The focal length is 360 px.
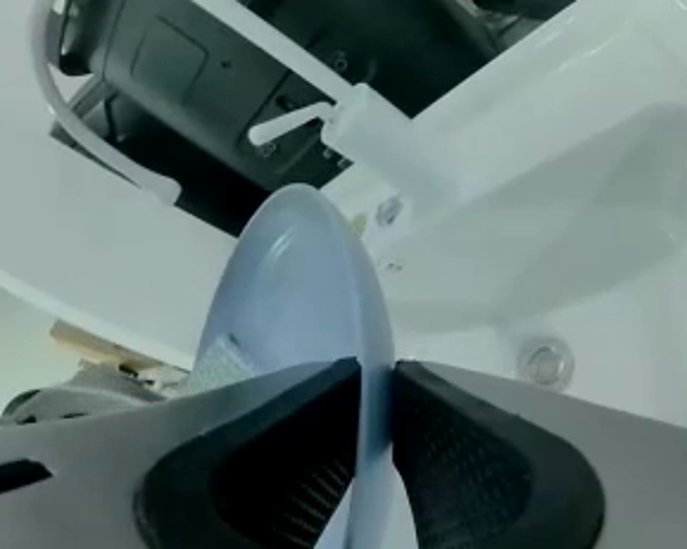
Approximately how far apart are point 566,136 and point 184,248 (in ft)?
2.00

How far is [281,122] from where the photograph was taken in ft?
0.67

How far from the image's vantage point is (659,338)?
242 mm

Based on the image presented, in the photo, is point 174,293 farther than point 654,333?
Yes

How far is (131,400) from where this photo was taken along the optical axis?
0.713 feet

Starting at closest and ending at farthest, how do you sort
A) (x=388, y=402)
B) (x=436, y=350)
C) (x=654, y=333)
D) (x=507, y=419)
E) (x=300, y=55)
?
(x=507, y=419) < (x=388, y=402) < (x=300, y=55) < (x=654, y=333) < (x=436, y=350)

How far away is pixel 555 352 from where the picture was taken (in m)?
0.32

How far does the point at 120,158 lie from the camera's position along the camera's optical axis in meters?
0.30

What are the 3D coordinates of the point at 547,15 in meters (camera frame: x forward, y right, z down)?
(0.413, 0.323, -0.394)

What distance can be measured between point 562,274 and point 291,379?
11.86 inches

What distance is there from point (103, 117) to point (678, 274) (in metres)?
1.16

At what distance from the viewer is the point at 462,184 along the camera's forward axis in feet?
0.92

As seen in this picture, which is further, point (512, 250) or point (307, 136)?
point (307, 136)

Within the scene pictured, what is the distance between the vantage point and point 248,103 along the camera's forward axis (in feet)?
2.01

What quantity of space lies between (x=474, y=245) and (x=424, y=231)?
4.9 cm

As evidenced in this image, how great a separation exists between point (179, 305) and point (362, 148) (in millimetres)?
469

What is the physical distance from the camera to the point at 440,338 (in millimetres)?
441

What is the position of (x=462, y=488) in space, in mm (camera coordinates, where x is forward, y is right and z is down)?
(84, 28, 54)

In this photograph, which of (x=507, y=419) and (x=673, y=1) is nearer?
(x=507, y=419)

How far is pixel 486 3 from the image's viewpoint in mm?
526

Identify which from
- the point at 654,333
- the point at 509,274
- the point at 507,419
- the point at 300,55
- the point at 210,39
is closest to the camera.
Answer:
the point at 507,419

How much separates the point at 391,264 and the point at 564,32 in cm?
27.1

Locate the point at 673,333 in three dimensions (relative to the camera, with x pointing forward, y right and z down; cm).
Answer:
(23.2, 26.3, 6.5)
